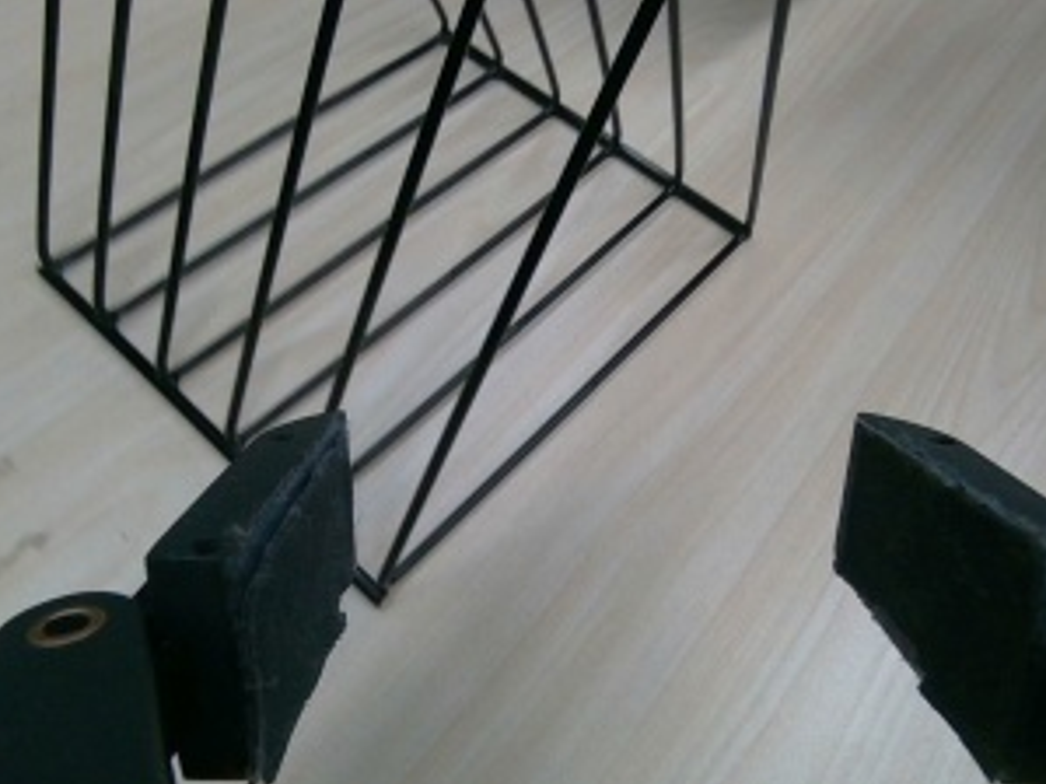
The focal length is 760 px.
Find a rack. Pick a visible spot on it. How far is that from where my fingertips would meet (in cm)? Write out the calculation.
Where the fingertips would meet: pixel (596, 467), depth ≈ 11.4 cm
Rack: pixel (344, 274), depth ≈ 26.5 cm
Forward = object depth - fingertip depth = 26.5 - 11.4 = 15.1 cm
Right of the fingertips ≈ -7.5 cm
Down from the fingertips ≈ -5.7 cm
Total distance = √(forward² + right² + down²) = √(15.1² + (-7.5)² + (-5.7)²) = 17.8 cm
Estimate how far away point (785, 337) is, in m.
0.270
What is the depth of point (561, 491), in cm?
23.3
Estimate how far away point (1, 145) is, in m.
0.278
